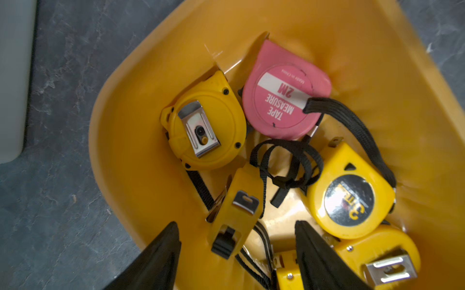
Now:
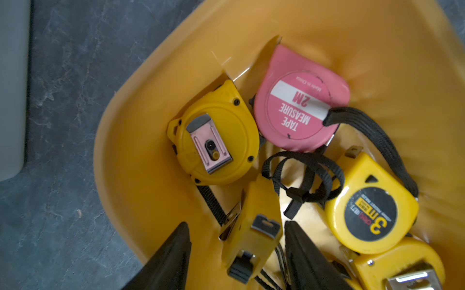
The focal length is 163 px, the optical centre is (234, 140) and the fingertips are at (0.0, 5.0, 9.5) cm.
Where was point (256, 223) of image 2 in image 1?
[237, 198]
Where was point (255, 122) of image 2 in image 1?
[243, 112]
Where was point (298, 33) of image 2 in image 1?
[284, 30]
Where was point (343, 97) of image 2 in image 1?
[324, 89]
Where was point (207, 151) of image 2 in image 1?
[197, 136]
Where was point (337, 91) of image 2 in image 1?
[319, 84]
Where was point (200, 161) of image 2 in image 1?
[190, 146]
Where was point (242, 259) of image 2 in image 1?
[225, 236]
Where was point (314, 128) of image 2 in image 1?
[298, 117]
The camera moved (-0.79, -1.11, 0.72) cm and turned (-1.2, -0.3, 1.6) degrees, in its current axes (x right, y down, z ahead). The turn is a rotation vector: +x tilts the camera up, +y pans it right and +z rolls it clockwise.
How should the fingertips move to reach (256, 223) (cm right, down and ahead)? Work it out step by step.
In image 1: (237, 198)
Lens distortion: small
Without the rotation = (237, 198) rotated by (1.2, 0.3, -1.6) degrees = (239, 194)
Parallax in y = 194 − 223 = -29 px
Pixels from centre = 194 − 140 = 54 px
Depth = (focal length × move down − pixels from centre × move ahead) ÷ parallax = (163 × (-1.11) − 54 × 0.72) ÷ (-29) = (-180.93 − 38.88) ÷ (-29) = -219.81 ÷ (-29) = 7.6 cm
Right of the camera ≈ 1.0 cm
Down from the camera ≈ 3.6 cm
Offset = (right, down, depth) − fingertips = (1.0, 3.6, 7.6) − (0.0, 5.0, 9.5) = (1.0, -1.4, -1.9) cm
Between the fingers? no
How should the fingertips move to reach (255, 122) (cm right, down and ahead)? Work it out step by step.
In image 1: (243, 112)
Lens distortion: small
Without the rotation = (243, 112) rotated by (1.2, 0.3, -1.6) degrees = (243, 108)
Parallax in y = 108 − 122 = -14 px
Pixels from centre = 108 − 140 = -32 px
Depth = (focal length × move down − pixels from centre × move ahead) ÷ parallax = (163 × (-1.11) − (-32) × 0.72) ÷ (-14) = (-180.93 − (-23.04)) ÷ (-14) = -157.89 ÷ (-14) = 11.3 cm
Right of the camera = (x − centre x) × depth ÷ focal length = (255 − 234) × 11.3 ÷ 163 = 1.5 cm
Down from the camera = (y − centre y) × depth ÷ focal length = (122 − 140) × 11.3 ÷ 163 = -1.2 cm
Offset = (right, down, depth) − fingertips = (1.5, -1.2, 11.3) − (0.0, 5.0, 9.5) = (1.5, -6.2, 1.8) cm
Between the fingers? no
